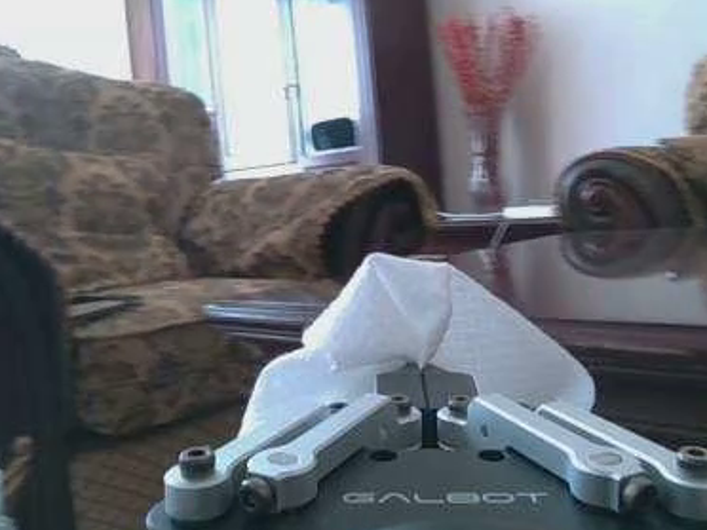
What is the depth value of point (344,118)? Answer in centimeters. 297.5 cm.
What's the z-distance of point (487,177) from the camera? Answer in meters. 2.723 m.
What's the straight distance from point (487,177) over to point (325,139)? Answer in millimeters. 727 mm.
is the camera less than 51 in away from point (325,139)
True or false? False.
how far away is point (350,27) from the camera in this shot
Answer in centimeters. 283.3 cm.
